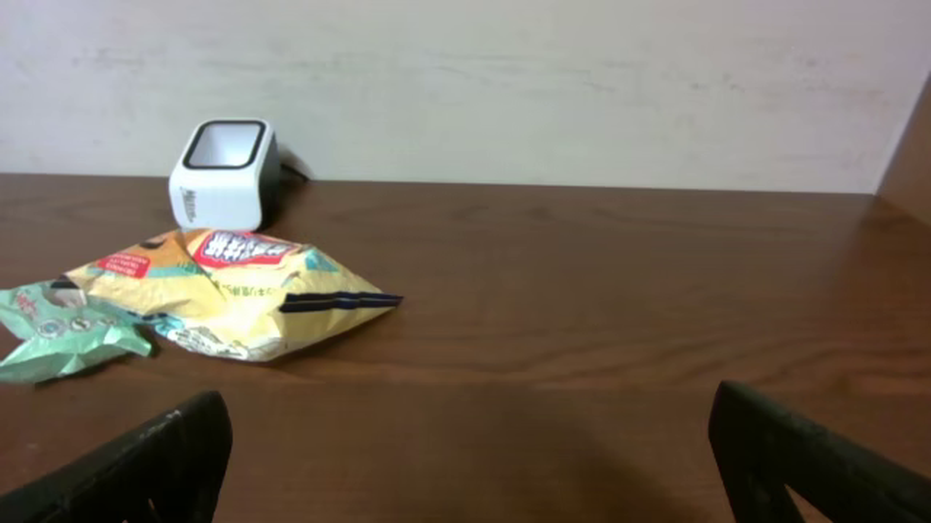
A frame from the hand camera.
I need the approach-axis distance from the fingertips to the teal wrapper.
(A) 189mm
(B) 296mm
A
What lateral offset separates the teal wrapper from the gripper's fingertips?
(A) 259mm left
(B) 259mm right
A
